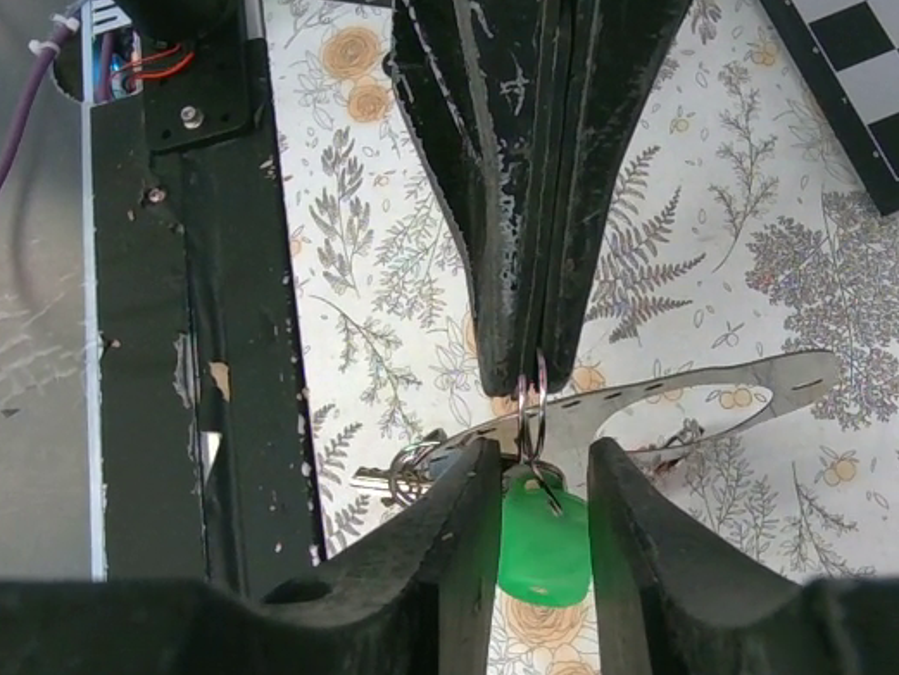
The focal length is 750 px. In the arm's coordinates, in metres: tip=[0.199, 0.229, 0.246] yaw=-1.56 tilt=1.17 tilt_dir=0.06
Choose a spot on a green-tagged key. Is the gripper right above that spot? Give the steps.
Green-tagged key: at (553, 542)
Going straight down, the gripper lands at: (610, 535)
Error right in the image ~ -0.002 m
Error up in the image ~ -0.016 m
Image right, in the arm's axes = (cos(yaw), sin(yaw)) = (cos(-1.56), sin(-1.56)) = (0.011, -1.000)
Image up, in the arm's axes = (-sin(yaw), cos(yaw)) = (1.000, 0.011)
Move = error right * image right + error up * image up = -0.002 * (0.011, -1.000) + (-0.016) * (1.000, 0.011) = (-0.016, 0.002) m
New position = tip + move = (0.199, 0.229) + (-0.016, 0.002) = (0.183, 0.231) m
Length of the move = sqrt((-0.016)**2 + 0.002**2) = 0.016 m
Lined up (within 0.02 m)? 0.016 < 0.02, so yes
